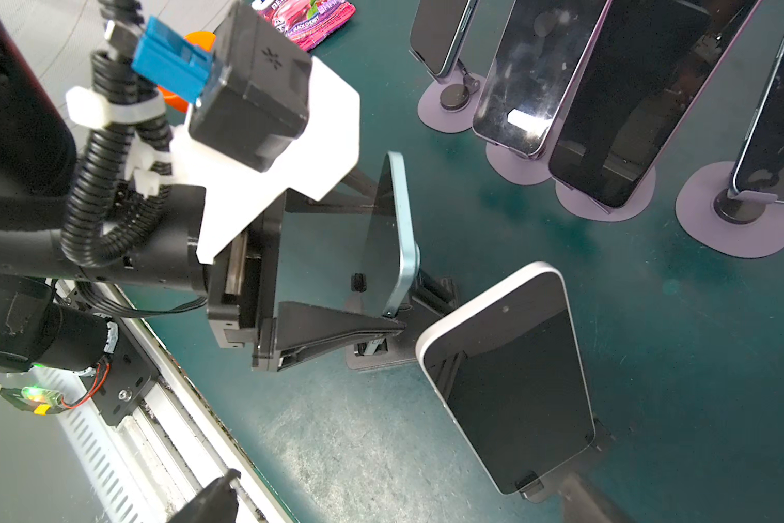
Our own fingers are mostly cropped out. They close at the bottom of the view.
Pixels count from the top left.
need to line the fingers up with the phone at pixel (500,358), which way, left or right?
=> Right
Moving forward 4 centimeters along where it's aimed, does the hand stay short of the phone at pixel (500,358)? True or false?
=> True
